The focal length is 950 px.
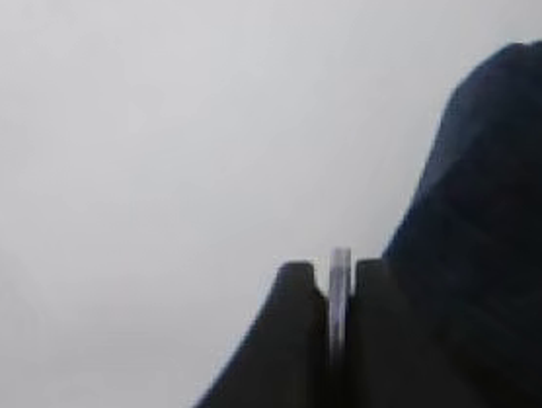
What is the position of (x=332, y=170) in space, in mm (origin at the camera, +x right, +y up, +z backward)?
(23, 12, -351)

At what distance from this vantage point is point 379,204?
0.34 meters

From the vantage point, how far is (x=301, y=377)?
0.298 ft

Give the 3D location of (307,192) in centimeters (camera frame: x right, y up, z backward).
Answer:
(1.3, 0.4, -35.3)

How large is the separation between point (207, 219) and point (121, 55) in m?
0.08

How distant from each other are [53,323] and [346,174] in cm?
12.7

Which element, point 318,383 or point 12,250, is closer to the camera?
point 318,383

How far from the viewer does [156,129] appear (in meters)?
0.38

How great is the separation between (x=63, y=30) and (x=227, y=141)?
3.42 inches

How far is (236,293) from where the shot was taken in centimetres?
35.8

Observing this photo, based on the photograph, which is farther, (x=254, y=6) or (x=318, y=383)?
(x=254, y=6)

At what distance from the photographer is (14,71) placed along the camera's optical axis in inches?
15.65

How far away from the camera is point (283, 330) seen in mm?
99

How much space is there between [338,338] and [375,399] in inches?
0.89

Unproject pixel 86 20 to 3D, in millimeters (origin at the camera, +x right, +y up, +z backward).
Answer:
(-75, 74, -390)

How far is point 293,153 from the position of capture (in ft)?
1.17

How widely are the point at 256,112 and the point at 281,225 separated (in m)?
0.04

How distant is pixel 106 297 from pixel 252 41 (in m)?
0.11

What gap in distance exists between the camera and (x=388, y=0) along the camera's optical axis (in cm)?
35.2

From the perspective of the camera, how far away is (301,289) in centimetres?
10.8
